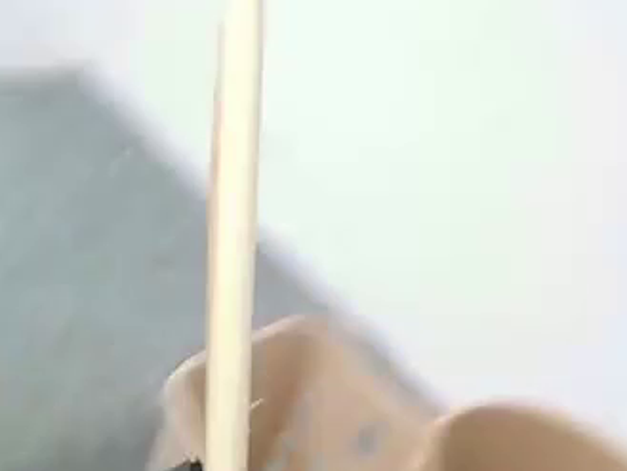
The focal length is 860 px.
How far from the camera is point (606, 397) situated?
45.4 cm

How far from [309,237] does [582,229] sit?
17.3 centimetres

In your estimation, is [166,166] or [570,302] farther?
[166,166]

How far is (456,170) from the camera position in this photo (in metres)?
0.482

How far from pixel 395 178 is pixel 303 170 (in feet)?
0.214

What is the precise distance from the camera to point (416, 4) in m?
0.478

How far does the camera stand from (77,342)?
466 mm

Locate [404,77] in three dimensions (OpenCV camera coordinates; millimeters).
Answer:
(50, -87, 491)

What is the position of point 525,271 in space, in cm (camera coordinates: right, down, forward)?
(11.2, 2.0, 46.9)

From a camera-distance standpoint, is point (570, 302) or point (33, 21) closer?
point (570, 302)

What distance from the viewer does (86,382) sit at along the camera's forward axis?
0.444m

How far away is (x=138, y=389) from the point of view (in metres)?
0.452

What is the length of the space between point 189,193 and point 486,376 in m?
0.255

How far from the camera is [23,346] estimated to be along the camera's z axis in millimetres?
452

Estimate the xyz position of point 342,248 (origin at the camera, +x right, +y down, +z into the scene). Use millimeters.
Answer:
(18, 8, 539)

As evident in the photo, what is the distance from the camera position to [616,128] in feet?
1.409

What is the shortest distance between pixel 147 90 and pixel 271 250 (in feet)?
0.484

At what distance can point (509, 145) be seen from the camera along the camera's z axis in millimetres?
462

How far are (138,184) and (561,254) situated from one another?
302 mm

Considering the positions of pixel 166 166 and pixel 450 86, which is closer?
pixel 450 86

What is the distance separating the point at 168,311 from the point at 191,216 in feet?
0.351
